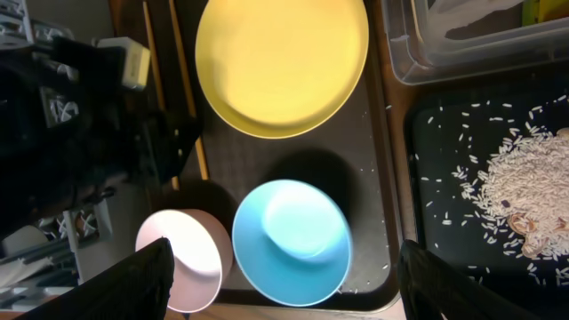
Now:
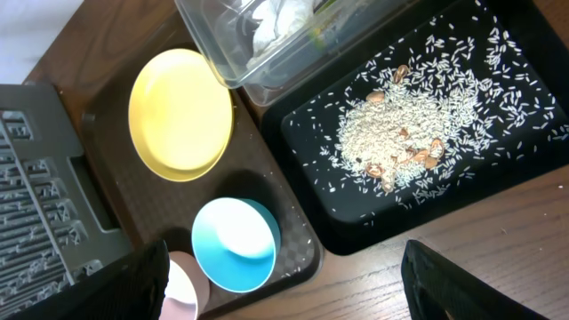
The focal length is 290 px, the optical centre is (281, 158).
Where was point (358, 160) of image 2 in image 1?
[505, 204]
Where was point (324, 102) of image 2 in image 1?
[492, 113]
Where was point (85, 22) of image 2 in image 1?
out of view
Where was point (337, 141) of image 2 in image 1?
[484, 169]
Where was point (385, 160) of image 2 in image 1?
[547, 219]
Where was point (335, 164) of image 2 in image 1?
[467, 194]
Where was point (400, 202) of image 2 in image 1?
[532, 272]
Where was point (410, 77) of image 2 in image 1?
out of view
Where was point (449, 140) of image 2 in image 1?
out of view
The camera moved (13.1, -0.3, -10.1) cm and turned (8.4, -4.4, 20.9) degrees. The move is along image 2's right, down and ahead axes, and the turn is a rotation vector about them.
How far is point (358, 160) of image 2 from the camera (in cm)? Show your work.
In image 1: (505, 204)
Lens distortion: small
With the camera's turn undone = (505, 204) rotated by (-8.4, 4.4, -20.9) degrees = (556, 157)
Parallax in x = 556 − 358 = 198 px
Pixels from centre = 556 − 281 = 275 px
Depth = (focal length × move right − pixels from centre × move ahead) / parallax = (290 × 13.1 − 275 × (-10.1)) / 198 = (3799 − (-2777.5)) / 198 = 6576.5 / 198 = 33.2 cm
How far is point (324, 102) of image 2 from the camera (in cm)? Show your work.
In image 1: (492, 113)
Lens distortion: small
With the camera's turn undone = (492, 113) rotated by (-8.4, 4.4, -20.9) degrees = (496, 76)
Parallax in x = 496 − 324 = 172 px
Pixels from centre = 496 − 281 = 215 px
Depth = (focal length × move right − pixels from centre × move ahead) / parallax = (290 × 13.1 − 215 × (-10.1)) / 172 = (3799 − (-2171.5)) / 172 = 5970.5 / 172 = 34.7 cm
